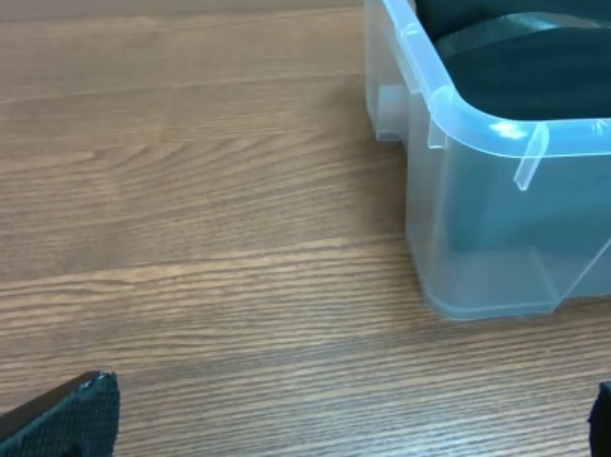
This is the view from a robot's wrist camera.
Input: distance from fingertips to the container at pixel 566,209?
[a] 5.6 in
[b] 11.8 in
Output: a
